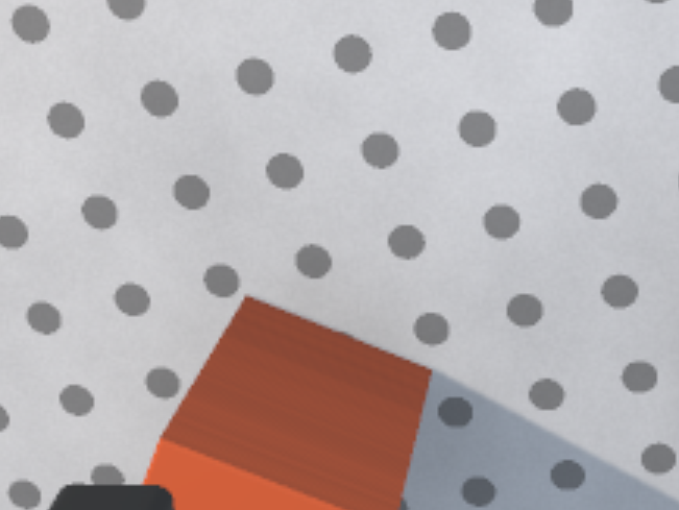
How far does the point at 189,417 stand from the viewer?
0.613 ft

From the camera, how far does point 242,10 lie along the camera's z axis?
0.677 feet

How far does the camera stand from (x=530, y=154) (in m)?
0.207

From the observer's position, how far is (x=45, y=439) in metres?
0.242

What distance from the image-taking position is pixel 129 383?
0.235 meters

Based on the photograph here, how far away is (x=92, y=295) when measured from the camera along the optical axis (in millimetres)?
230
